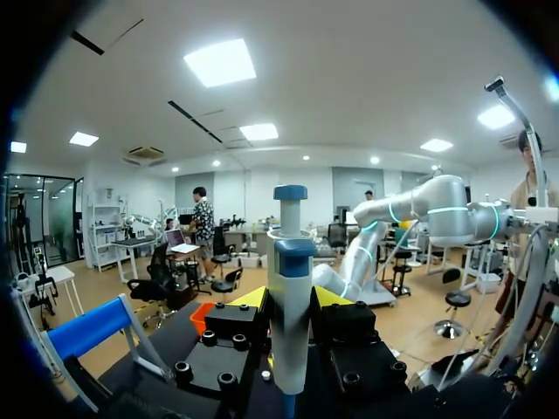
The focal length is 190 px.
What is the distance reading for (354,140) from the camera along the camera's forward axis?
11.104 feet

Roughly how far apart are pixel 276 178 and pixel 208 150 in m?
2.17

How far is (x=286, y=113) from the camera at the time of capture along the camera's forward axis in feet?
7.96

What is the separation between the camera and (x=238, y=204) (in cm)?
538.8

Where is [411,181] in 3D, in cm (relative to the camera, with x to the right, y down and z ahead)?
(421.2, -127.5, 524.0)

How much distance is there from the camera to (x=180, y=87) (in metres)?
1.43

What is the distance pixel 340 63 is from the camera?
1.29m

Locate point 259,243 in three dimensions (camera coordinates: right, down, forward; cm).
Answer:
(-61.9, 55.6, 396.4)

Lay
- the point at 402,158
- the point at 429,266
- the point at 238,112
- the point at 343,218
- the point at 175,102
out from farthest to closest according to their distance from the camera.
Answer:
the point at 343,218 > the point at 402,158 > the point at 429,266 > the point at 238,112 > the point at 175,102

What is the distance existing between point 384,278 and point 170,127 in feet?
14.73

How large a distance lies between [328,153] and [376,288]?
309.8 centimetres

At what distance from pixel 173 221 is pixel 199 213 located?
817mm

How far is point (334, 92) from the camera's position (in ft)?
6.09

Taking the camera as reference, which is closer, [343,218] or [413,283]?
[413,283]

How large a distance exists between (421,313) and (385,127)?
292.4 centimetres

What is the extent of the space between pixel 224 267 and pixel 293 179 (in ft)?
10.21

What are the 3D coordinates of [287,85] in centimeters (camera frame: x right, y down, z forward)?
(-0.8, -152.7, 174.1)

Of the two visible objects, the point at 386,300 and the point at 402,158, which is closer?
the point at 386,300

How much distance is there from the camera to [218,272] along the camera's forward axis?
3251 millimetres

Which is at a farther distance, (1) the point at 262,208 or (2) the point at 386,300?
(1) the point at 262,208

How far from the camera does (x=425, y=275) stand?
274.7 cm

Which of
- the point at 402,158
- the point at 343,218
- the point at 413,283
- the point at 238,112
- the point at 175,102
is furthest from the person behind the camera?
the point at 343,218

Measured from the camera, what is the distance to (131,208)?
3.71 metres
